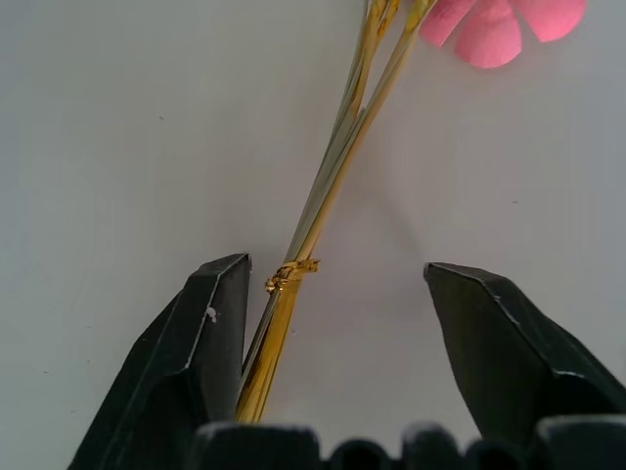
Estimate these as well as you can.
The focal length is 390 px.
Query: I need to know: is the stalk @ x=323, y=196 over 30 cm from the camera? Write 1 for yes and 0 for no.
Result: 0
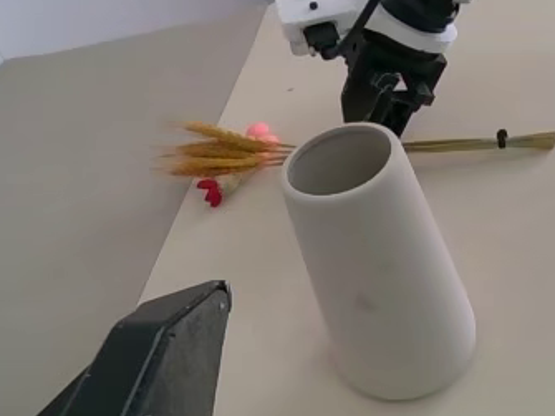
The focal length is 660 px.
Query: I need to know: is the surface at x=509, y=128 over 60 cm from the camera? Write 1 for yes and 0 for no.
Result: 0
